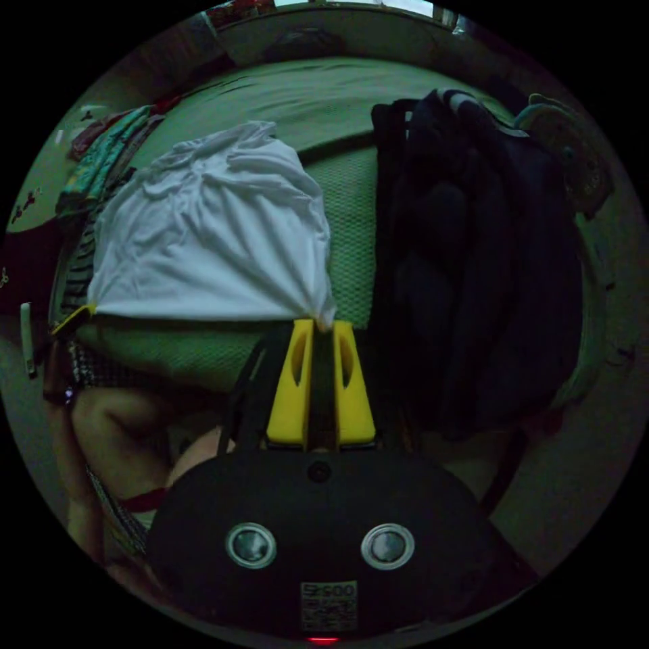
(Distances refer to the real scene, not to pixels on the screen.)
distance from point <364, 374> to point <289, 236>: 5.6 in
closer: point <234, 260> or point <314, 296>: Point <314, 296>
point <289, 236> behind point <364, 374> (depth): 3.2 in
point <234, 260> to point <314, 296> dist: 4.1 in
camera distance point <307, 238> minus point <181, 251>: -1.2 in
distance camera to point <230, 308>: 6.7 in
